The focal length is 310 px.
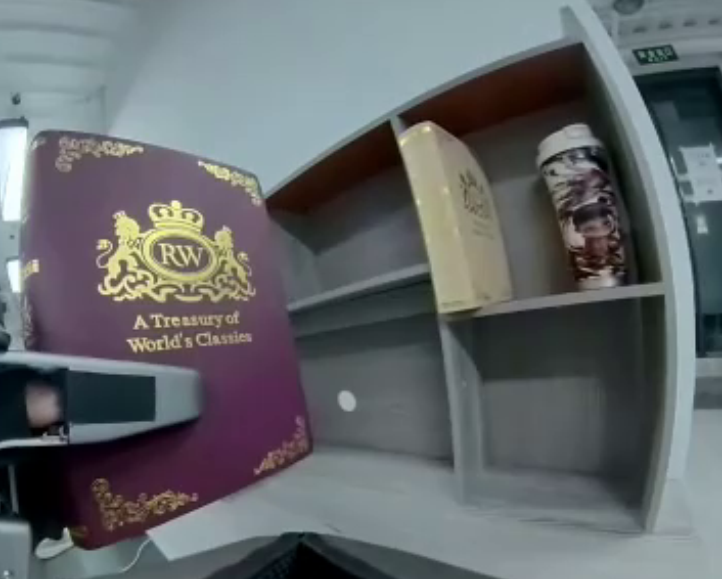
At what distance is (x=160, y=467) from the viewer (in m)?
0.110

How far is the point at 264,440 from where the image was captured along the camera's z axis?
0.530 feet

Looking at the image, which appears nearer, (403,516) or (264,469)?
(264,469)

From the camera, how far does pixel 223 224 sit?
0.196 meters

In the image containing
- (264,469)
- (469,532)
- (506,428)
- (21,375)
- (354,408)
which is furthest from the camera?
(354,408)

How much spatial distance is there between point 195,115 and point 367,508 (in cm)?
119.0

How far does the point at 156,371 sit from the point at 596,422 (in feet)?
1.768

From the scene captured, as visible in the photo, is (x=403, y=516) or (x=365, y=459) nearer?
(x=403, y=516)

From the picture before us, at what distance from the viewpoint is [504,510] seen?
0.333 metres

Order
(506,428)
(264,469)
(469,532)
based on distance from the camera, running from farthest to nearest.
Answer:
(506,428), (469,532), (264,469)

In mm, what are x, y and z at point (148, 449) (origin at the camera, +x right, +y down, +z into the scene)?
(-99, 70, 109)

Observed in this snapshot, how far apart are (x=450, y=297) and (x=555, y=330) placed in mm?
202

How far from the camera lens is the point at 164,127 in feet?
3.447

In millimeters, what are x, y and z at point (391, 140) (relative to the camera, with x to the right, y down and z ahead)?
(48, -219, 463)

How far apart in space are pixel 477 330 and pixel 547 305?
17.6 cm

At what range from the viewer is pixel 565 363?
419mm

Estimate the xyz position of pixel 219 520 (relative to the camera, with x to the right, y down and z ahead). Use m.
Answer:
(-0.224, 0.365, 0.370)

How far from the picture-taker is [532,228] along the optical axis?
17.33 inches

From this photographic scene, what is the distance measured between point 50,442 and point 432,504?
457 millimetres

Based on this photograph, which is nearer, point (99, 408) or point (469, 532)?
point (99, 408)

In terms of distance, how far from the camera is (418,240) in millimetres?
539

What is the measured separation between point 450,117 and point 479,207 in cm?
13.5

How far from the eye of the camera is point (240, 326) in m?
0.178
